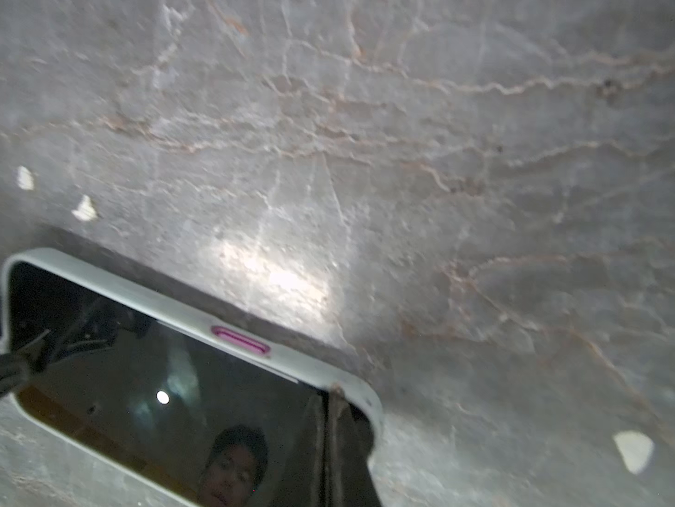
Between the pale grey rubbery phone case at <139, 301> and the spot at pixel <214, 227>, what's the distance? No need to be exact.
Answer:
Just about 4 cm.
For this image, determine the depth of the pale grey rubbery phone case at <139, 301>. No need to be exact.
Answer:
Its depth is about 11 cm.
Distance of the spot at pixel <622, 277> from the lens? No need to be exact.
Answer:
8 cm, roughly.
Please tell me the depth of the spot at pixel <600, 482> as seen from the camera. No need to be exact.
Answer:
Approximately 10 cm.
